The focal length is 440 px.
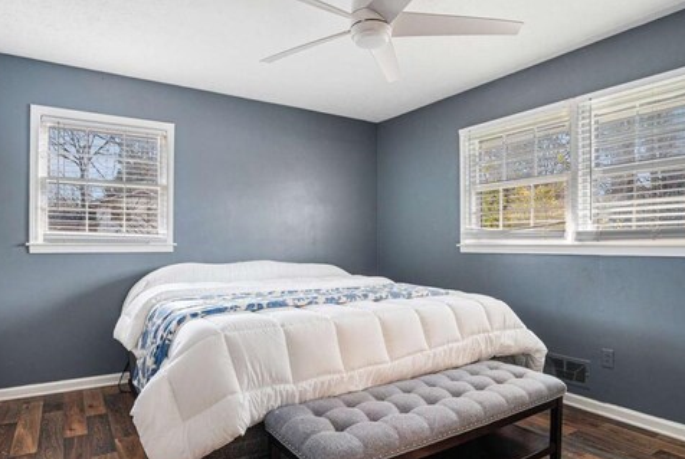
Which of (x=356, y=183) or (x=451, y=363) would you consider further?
(x=356, y=183)

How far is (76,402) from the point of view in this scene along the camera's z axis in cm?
303

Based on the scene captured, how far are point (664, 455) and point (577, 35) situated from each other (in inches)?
103

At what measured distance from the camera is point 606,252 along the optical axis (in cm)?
300

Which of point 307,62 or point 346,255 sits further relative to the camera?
point 346,255

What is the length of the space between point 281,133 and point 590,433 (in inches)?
139

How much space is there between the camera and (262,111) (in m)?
4.33

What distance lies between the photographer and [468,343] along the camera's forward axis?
2.56 m

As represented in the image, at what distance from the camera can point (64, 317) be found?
3.31 metres

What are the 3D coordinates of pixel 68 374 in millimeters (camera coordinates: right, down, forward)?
(-2132, 1131, 3288)

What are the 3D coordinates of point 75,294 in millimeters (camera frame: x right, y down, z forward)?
(-2098, 511, 3354)

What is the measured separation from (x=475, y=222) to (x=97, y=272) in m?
3.21

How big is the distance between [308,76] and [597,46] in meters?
2.12

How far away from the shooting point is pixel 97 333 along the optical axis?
3406mm

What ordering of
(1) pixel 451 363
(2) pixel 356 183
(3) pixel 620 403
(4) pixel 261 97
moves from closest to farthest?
(1) pixel 451 363 → (3) pixel 620 403 → (4) pixel 261 97 → (2) pixel 356 183

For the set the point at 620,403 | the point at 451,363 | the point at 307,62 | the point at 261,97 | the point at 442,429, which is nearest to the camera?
the point at 442,429

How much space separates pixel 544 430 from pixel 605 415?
632 mm

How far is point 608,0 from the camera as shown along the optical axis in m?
2.63

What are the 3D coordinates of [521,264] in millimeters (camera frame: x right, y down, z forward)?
(1417, 281, 3527)

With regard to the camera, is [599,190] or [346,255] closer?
[599,190]

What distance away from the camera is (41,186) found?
3.28 meters

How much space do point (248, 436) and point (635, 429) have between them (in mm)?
2400

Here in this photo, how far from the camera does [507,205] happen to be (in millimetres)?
3701
